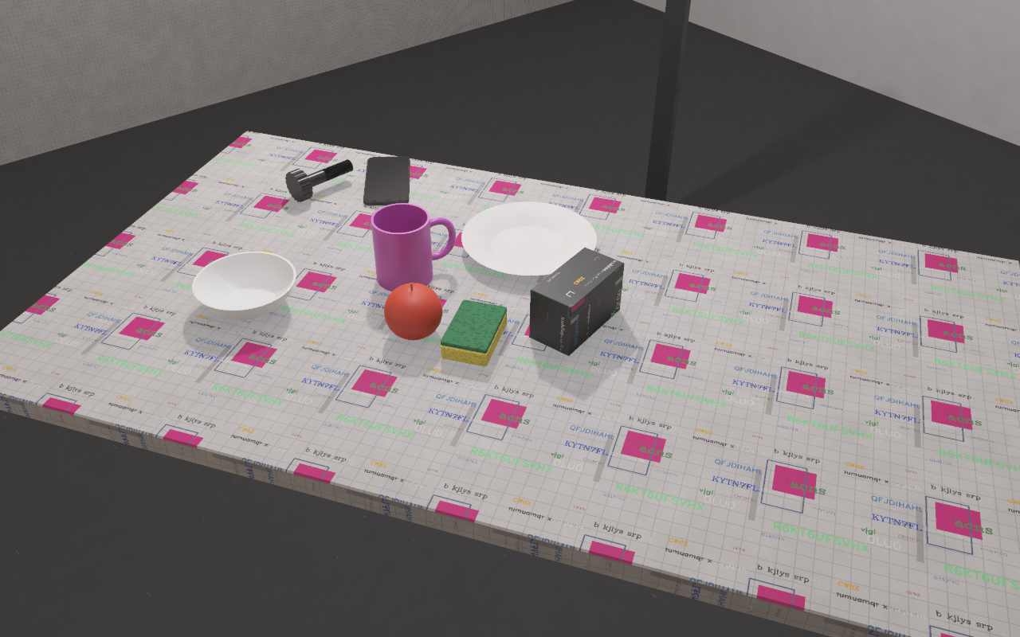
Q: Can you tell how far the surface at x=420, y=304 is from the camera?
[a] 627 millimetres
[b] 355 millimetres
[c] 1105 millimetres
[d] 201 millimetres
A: [c]
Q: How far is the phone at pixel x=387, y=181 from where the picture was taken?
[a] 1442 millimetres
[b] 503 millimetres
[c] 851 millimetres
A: [a]
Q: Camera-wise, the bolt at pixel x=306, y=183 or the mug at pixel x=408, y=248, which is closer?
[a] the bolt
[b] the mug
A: [b]
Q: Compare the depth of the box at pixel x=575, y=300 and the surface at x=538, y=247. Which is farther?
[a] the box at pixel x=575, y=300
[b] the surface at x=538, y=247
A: [b]
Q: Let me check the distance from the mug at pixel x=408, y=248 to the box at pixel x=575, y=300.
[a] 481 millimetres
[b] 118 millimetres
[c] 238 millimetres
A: [c]
